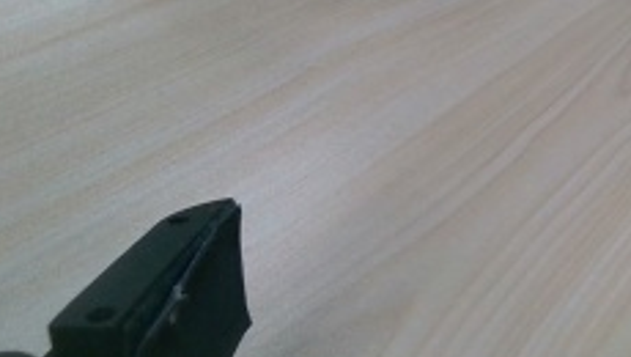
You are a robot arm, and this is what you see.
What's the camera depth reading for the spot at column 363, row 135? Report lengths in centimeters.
roughly 18.7cm
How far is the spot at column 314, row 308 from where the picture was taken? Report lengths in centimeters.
roughly 15.4cm
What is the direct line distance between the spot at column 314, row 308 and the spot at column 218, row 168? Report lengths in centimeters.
roughly 4.7cm
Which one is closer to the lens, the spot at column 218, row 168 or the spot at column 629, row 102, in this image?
the spot at column 218, row 168
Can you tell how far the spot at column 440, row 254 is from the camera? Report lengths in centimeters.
roughly 17.0cm
